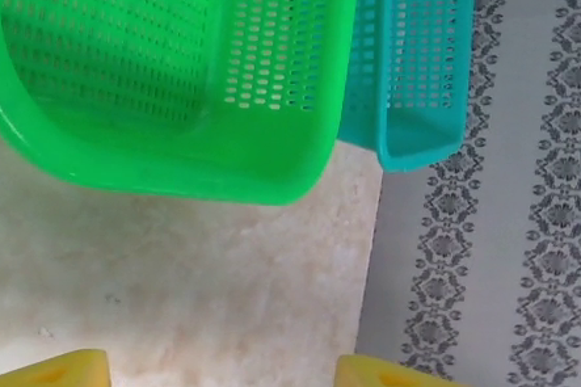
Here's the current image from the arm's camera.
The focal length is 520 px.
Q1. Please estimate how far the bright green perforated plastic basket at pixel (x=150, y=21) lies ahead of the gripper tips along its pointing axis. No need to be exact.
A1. 11 in

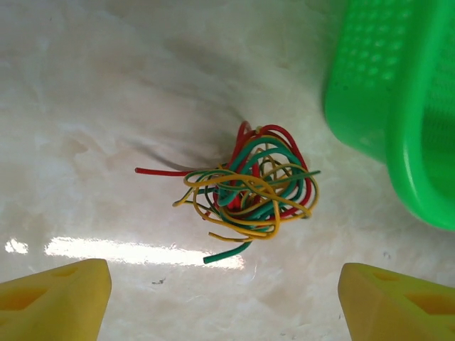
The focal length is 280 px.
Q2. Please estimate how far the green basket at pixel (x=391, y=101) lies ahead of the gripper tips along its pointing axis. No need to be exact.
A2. 2 in

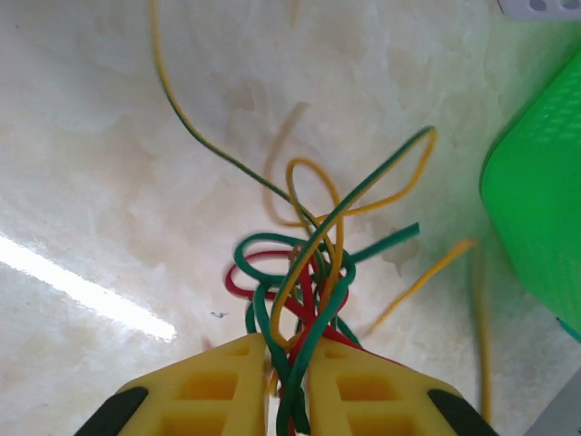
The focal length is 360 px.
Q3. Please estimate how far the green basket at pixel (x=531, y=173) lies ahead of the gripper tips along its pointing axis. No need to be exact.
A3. 5 in

